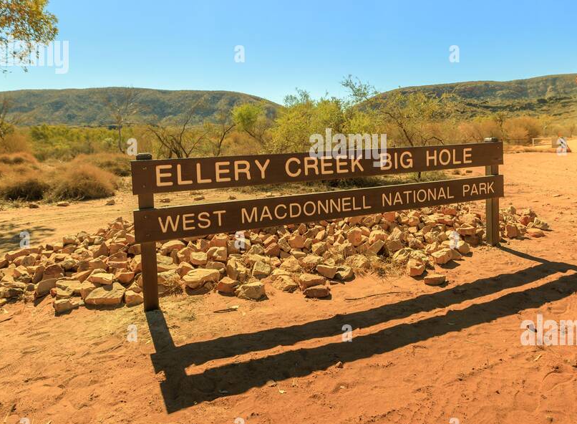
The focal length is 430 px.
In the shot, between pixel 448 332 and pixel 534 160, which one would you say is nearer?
pixel 448 332

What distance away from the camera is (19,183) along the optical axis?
1408cm

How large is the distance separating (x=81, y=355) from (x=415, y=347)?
107 inches

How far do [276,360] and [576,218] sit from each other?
6.73 m

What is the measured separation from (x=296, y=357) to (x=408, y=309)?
1359 mm

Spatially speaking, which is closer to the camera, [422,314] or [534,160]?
[422,314]

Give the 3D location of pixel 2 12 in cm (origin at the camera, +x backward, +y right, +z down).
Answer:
(-1190, -720, -514)

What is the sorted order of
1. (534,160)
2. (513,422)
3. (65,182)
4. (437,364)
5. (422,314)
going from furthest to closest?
(534,160) → (65,182) → (422,314) → (437,364) → (513,422)

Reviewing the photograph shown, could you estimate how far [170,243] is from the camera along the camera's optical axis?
20.1 feet

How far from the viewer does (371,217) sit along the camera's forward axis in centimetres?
680

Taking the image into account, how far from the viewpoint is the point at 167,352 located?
380cm

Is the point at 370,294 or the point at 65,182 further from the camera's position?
the point at 65,182

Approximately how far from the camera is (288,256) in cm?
585

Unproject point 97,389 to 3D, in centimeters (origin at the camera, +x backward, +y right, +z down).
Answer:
(-334, -130, 122)

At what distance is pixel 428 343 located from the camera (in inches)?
141

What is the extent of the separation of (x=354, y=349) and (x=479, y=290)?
1.87 m

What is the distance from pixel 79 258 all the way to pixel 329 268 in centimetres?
321

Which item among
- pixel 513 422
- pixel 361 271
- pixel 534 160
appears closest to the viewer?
pixel 513 422

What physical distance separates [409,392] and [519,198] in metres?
8.14

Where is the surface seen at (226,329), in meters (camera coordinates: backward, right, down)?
(-4.16, -0.53, 1.06)

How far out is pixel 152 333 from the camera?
417 cm

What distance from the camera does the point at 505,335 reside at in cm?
361

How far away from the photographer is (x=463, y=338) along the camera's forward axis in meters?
3.63
